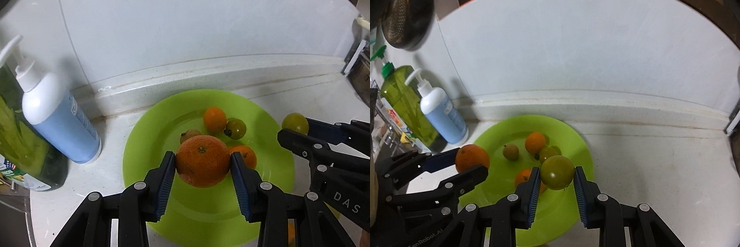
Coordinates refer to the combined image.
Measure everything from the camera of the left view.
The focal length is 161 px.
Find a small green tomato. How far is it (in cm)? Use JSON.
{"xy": [235, 128], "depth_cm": 20.7}
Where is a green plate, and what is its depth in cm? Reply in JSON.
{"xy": [204, 224], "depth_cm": 14.5}
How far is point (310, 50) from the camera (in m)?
0.30
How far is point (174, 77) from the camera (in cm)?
23.2
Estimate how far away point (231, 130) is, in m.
0.21
